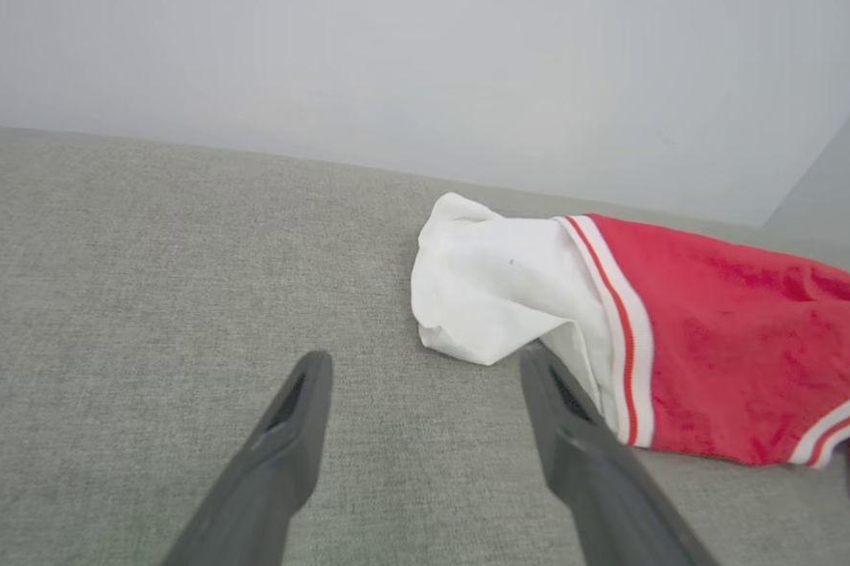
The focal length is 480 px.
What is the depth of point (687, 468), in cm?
19.9
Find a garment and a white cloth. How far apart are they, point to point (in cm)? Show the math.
Garment: at (767, 361), depth ≈ 21.4 cm
White cloth: at (501, 287), depth ≈ 23.1 cm
Difference in the image plane ≈ 12.5 cm
Depth difference = 23.1 - 21.4 = 1.7 cm
Straight-line distance = √(difference in the image plane² + depth difference²) = √(12.5² + 1.7²) = 12.6 cm
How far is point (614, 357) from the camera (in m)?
0.207
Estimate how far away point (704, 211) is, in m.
0.655
